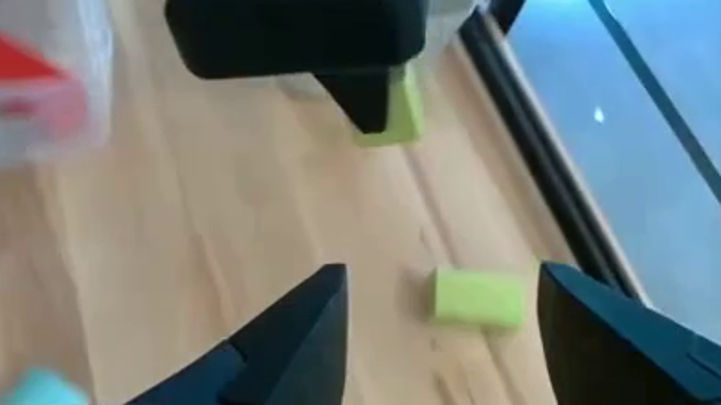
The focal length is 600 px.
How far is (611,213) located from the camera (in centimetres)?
159.4

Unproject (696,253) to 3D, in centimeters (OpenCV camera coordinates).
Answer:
(93.6, 14.3, 160.5)

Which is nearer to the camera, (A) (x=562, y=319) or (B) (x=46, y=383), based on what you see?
(A) (x=562, y=319)

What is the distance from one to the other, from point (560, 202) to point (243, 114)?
0.240 metres

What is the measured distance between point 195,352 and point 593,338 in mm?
292

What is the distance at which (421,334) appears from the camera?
1.230 feet

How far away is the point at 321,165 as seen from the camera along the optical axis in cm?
41.5

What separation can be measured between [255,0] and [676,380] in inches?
5.04

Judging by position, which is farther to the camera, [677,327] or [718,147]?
[718,147]

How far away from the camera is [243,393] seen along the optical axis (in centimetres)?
6.3

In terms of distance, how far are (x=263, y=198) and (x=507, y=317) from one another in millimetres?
175

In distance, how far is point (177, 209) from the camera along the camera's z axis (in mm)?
373

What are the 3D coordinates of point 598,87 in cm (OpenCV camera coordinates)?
(75.1, -36.4, 181.8)

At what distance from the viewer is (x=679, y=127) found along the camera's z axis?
6.021ft

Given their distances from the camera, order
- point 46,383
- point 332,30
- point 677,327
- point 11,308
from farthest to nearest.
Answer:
point 11,308 > point 46,383 > point 332,30 > point 677,327

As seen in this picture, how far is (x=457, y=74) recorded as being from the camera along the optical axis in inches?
19.27

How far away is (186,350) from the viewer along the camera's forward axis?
1.100 feet
